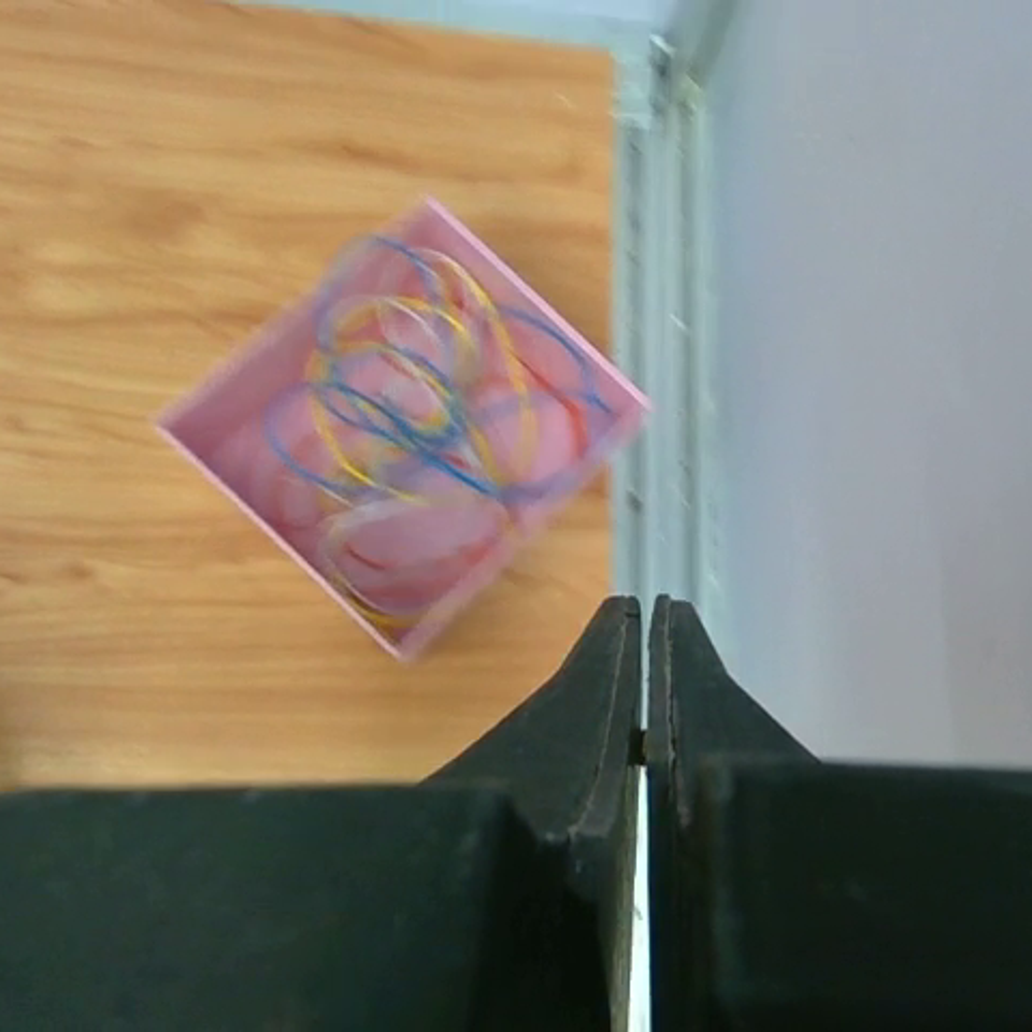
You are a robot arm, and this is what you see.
width check, the pink box vs 290 mm: is it wider

No

Range to the pink tray?

450 mm

Depth reading at the pink box?

474 mm

